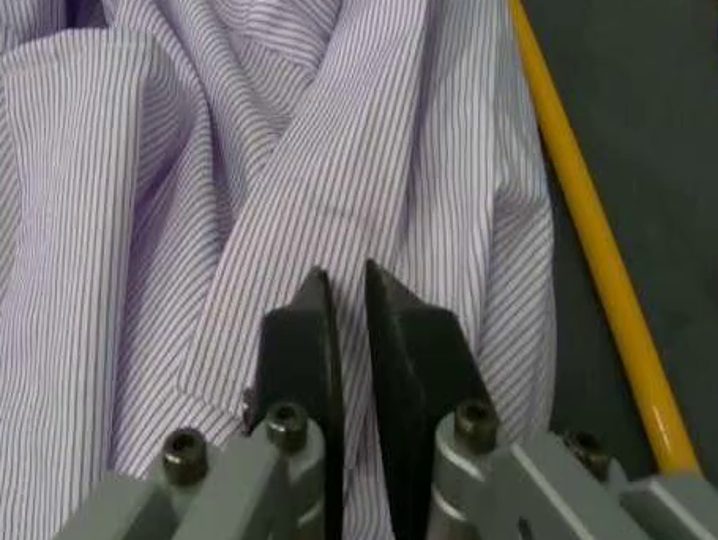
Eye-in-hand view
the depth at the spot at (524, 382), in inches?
5.9 in.

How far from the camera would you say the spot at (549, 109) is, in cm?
23.5 cm.

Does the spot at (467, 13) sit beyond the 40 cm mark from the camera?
No.

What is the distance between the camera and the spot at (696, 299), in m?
0.210 m.

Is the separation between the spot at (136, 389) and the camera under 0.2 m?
Yes.

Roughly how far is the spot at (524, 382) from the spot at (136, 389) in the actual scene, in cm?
11.4 cm.

